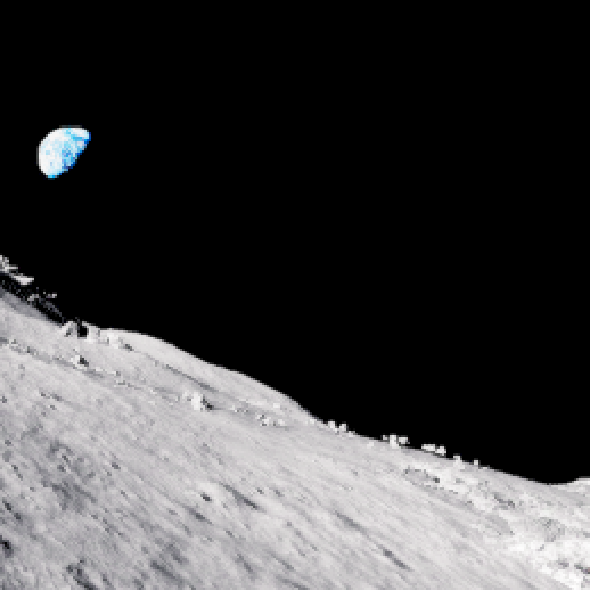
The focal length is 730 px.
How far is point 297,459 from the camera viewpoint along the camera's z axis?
25482 millimetres

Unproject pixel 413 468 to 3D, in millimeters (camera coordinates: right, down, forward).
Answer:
(3880, 5985, 28964)

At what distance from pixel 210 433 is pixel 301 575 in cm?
1089

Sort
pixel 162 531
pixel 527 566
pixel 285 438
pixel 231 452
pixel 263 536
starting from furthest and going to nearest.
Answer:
pixel 285 438 > pixel 231 452 > pixel 527 566 > pixel 263 536 > pixel 162 531

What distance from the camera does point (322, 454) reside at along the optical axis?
1084 inches

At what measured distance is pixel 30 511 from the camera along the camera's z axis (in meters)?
11.4

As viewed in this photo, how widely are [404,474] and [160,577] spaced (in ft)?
57.5

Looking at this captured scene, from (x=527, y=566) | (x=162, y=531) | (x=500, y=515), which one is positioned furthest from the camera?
(x=500, y=515)

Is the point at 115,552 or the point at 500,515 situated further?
the point at 500,515

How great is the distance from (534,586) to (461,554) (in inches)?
66.1

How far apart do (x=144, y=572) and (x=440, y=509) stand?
1495cm

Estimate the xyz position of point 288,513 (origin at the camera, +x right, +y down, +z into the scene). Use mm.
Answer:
(-389, 5084, 18795)

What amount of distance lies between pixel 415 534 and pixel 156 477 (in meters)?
7.48

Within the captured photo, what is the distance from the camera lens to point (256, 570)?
13.7 metres

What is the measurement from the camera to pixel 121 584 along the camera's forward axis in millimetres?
10207

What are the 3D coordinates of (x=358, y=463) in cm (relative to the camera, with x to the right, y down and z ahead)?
(188, 567, 2768)

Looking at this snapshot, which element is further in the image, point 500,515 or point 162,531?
point 500,515

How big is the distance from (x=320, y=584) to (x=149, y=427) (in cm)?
973

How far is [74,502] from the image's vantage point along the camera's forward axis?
42.3ft

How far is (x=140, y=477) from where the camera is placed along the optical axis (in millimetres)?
16806

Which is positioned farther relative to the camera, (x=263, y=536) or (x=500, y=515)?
(x=500, y=515)

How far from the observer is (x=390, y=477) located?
26653 millimetres

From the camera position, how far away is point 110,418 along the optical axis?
22.2 metres
